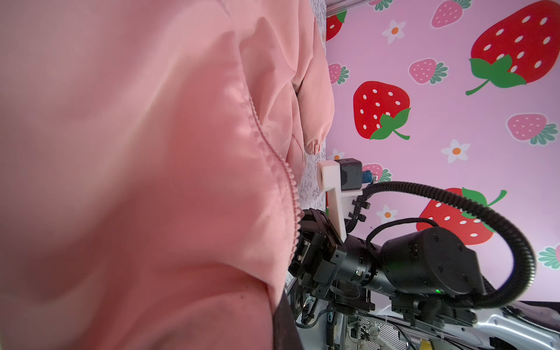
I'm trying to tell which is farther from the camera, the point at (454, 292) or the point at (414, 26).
the point at (414, 26)
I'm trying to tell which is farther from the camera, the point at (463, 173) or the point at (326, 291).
the point at (463, 173)
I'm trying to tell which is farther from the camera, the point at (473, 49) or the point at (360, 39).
the point at (360, 39)
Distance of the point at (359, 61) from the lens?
approx. 0.666 meters
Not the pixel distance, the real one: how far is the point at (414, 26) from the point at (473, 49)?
approx. 0.164 meters
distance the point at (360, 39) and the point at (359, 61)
approx. 0.064 meters
